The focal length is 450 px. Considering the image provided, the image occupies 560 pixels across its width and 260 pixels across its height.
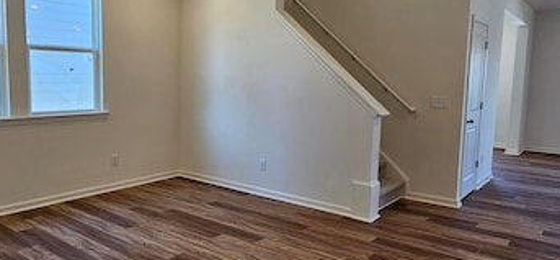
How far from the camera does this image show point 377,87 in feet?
17.0

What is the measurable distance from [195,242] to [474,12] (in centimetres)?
350

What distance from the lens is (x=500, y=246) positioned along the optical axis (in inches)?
150

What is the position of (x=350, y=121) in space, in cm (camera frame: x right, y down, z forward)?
(62, -8, 433)

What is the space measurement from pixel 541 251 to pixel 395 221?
1068mm

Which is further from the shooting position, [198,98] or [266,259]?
[198,98]

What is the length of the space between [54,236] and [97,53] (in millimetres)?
2006

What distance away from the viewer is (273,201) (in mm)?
4714

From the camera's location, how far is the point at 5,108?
3740 millimetres

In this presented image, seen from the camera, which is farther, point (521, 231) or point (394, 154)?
point (394, 154)

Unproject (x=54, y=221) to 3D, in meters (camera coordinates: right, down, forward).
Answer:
(-1.97, 0.80, 3.70)

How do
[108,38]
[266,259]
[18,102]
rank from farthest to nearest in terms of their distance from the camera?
[108,38] → [18,102] → [266,259]

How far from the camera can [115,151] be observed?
477cm

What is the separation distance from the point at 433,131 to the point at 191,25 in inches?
115

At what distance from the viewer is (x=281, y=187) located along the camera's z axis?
15.7ft

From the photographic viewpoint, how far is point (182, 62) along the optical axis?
5.44 meters

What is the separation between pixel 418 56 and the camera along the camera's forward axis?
4888 millimetres

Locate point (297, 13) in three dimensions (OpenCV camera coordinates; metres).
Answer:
(0.19, -1.43, 5.67)

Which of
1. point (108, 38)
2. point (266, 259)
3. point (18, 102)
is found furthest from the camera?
point (108, 38)

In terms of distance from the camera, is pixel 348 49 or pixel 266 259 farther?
pixel 348 49

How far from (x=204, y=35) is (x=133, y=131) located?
139 centimetres

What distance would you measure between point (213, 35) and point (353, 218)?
2.52m

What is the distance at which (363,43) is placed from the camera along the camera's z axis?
5215 mm
